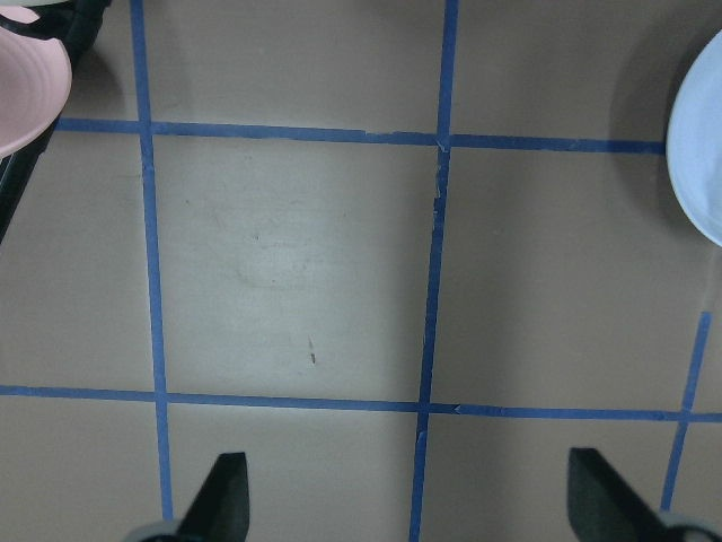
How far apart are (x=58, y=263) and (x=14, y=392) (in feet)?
0.451

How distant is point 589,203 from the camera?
0.438 meters

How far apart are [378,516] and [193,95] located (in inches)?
16.69

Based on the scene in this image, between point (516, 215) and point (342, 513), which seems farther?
point (342, 513)

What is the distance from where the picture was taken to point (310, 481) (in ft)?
1.669

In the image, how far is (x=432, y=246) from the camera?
1.471 feet

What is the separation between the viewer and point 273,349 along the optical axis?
47.4cm

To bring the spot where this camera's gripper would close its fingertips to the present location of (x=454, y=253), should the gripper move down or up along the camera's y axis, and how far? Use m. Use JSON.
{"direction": "up", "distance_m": 0.074}

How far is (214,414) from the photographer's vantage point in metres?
0.491

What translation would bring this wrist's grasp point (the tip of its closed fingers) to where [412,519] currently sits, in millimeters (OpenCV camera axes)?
(36, 188, 359)

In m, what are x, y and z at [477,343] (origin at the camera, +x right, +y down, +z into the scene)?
(0.102, 0.064, 0.471)

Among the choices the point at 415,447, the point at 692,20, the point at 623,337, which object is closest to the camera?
the point at 692,20

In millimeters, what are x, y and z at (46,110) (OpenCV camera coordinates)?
(-220, -113, 362)

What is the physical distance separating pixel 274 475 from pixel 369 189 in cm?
29.1

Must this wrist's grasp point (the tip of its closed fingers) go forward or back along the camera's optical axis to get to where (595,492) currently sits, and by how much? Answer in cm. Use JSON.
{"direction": "back", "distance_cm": 3.2}

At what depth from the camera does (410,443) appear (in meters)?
0.497

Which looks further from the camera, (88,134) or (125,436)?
(125,436)

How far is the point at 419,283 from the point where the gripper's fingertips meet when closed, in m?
0.303

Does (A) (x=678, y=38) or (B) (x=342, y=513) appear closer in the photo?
(A) (x=678, y=38)

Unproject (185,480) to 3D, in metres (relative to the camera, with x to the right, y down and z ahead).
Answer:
(-0.174, 0.202, 0.510)

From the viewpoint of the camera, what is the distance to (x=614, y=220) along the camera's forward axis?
17.38 inches

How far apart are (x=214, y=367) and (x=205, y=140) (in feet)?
0.660

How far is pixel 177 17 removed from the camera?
40.3 centimetres

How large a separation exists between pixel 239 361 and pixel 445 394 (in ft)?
0.627

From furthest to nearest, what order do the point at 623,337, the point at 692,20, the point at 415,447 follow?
the point at 415,447 > the point at 623,337 > the point at 692,20

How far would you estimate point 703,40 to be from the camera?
404 millimetres

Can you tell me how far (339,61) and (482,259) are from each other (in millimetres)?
200
